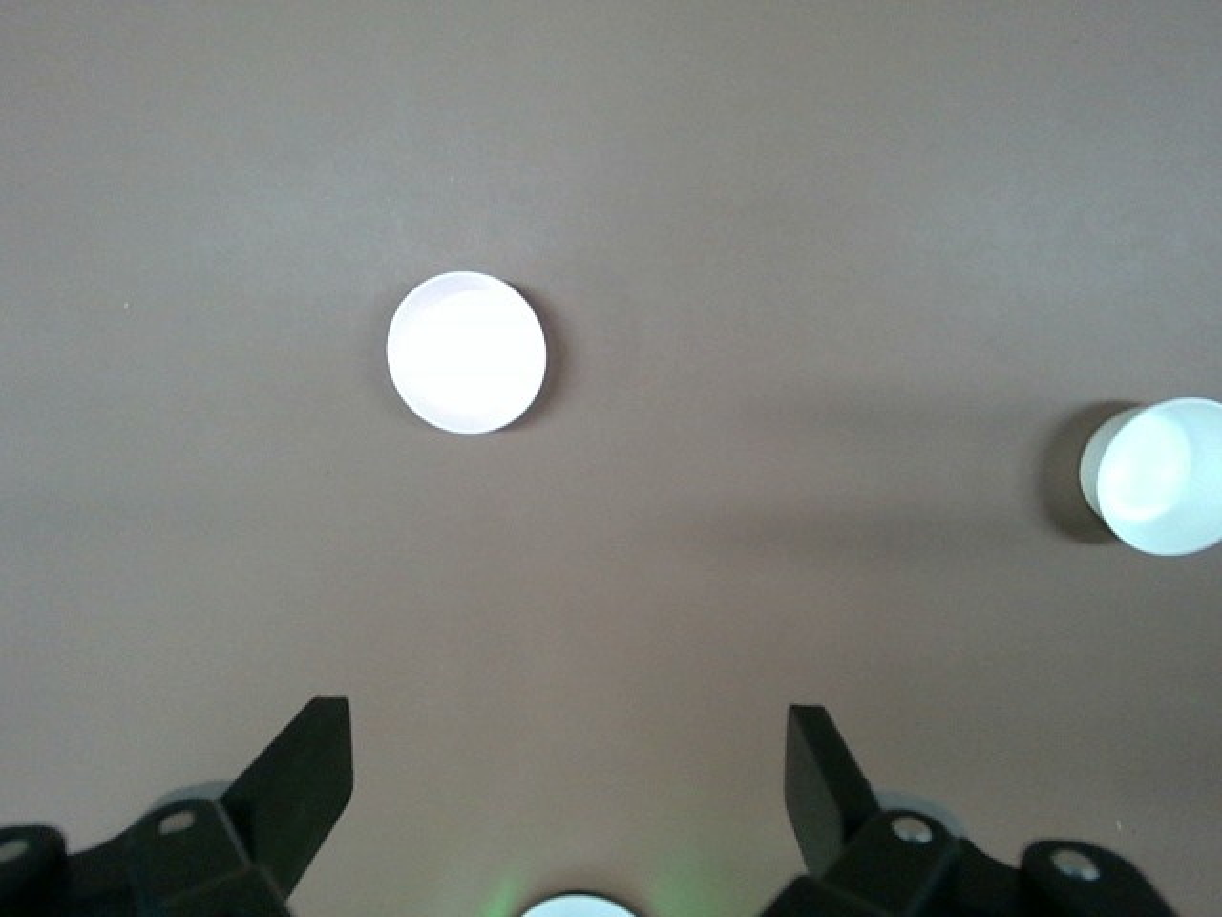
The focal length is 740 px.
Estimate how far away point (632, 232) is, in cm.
57.0
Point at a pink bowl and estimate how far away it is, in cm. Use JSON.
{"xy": [463, 354], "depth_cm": 59.0}
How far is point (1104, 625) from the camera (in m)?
0.61
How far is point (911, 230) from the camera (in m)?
0.56
